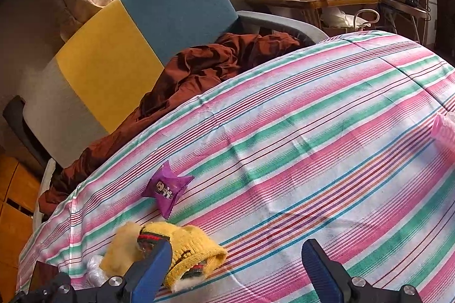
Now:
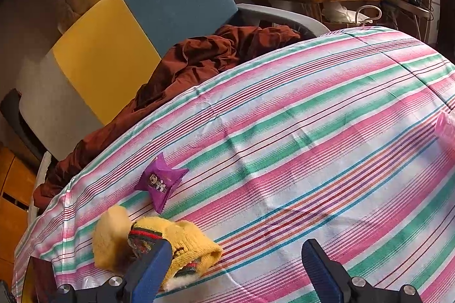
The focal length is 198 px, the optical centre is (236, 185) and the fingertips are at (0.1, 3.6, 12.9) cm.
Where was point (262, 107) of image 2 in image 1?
[263, 116]
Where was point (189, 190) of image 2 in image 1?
[194, 196]
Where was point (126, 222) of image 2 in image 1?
[135, 228]
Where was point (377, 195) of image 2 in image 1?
[374, 198]
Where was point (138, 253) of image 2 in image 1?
[146, 256]
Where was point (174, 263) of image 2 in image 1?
[181, 265]
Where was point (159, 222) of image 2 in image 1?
[166, 227]
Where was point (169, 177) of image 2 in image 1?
[174, 184]
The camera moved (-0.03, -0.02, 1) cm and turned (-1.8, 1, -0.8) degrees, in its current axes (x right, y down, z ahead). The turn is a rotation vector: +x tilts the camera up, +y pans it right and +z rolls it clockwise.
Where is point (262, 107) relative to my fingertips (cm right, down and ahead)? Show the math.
Same point in image 1: (263, 116)
Lens distortion: small
With the camera's turn undone = (263, 116) rotated by (1.8, -1, 0.8) degrees = (261, 109)
Disparity in y = 109 - 107 = 2 px, too small to triangulate
Depth ≈ 23.3 cm
Right of the camera ≈ 3.2 cm
Down from the camera ≈ -9.8 cm
From the fingertips = (right, down, depth) - fingertips = (3.2, -9.8, 23.3) - (0.1, 3.6, 12.9) = (3.1, -13.4, 10.4) cm
Between the fingers? no
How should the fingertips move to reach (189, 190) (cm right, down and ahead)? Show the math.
Same point in image 1: (194, 196)
Lens distortion: small
With the camera's turn undone = (194, 196) rotated by (1.8, -1, 0.8) degrees = (190, 189)
Disparity in x = 190 - 189 = 1 px, too small to triangulate
Depth ≈ 21.2 cm
Right of the camera ≈ -5.2 cm
Down from the camera ≈ 0.5 cm
From the fingertips = (right, down, depth) - fingertips = (-5.2, 0.5, 21.2) - (0.1, 3.6, 12.9) = (-5.3, -3.1, 8.3) cm
Between the fingers? no
